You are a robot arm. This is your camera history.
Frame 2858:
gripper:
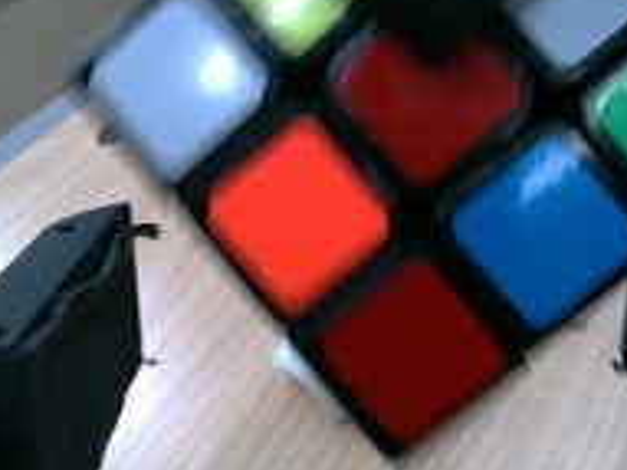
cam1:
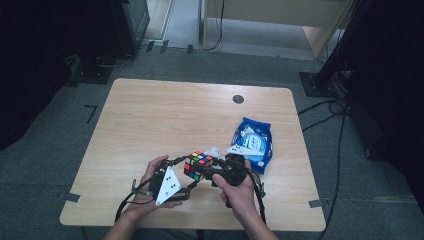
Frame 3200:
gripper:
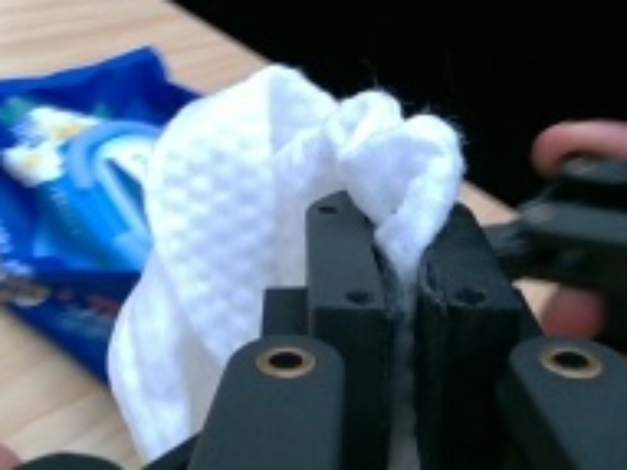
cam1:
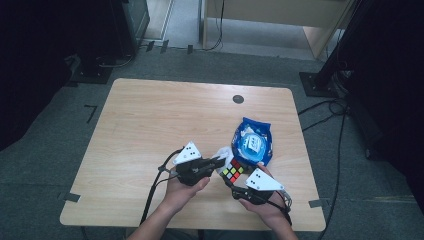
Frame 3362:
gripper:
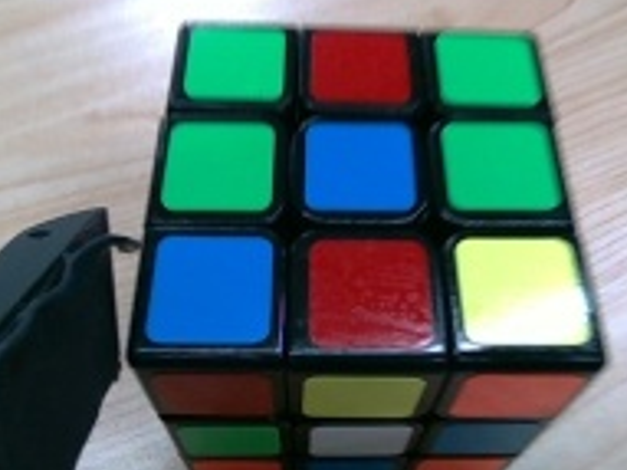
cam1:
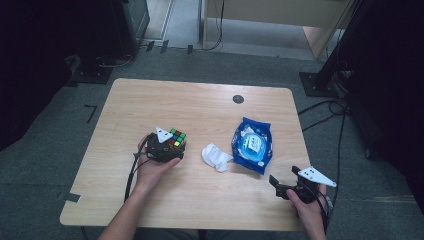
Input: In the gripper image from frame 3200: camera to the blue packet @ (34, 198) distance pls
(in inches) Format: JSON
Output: {"value_in": 10.9}
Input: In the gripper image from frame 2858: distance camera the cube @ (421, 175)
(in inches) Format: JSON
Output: {"value_in": 3.0}
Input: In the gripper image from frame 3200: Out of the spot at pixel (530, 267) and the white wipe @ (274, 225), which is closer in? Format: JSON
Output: {"value": "white wipe @ (274, 225)"}
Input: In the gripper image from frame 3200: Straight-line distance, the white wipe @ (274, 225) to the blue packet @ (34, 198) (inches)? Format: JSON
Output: {"value_in": 7.3}
